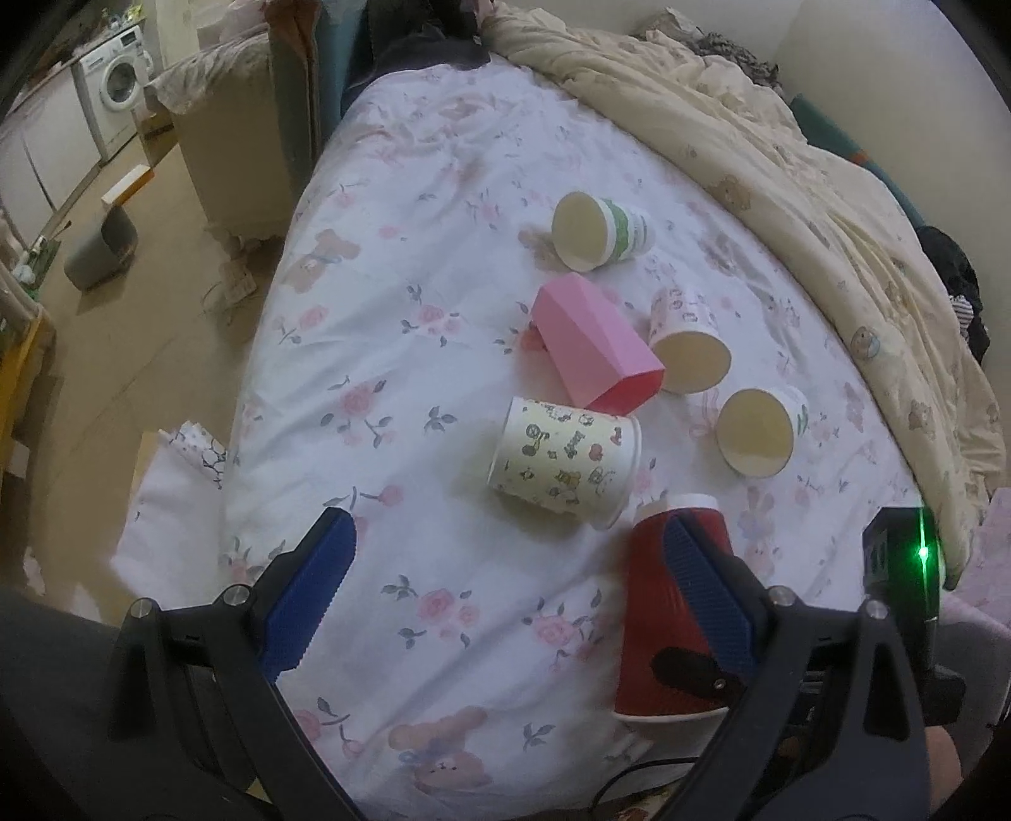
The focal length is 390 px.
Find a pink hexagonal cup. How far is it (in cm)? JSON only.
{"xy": [593, 347], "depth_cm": 23.1}
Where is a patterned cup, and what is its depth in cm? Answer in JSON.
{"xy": [685, 341], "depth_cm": 25.6}
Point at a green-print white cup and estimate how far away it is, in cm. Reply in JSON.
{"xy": [761, 430], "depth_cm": 24.9}
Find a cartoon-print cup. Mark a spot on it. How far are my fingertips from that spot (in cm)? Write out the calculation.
Where the fingertips would meet: at (507, 507), depth ≈ 13.1 cm
Cartoon-print cup: at (562, 461), depth ≈ 19.3 cm
Forward = object depth - fingertip depth = 19.3 - 13.1 = 6.2 cm
Right of the fingertips ≈ 2.8 cm
Down from the fingertips ≈ -0.7 cm
Total distance = sqrt(forward^2 + right^2 + down^2) = sqrt(6.2^2 + 2.8^2 + (-0.7)^2) = 6.8 cm
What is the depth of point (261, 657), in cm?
5.4
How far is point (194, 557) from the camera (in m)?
0.404
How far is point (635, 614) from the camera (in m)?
0.184
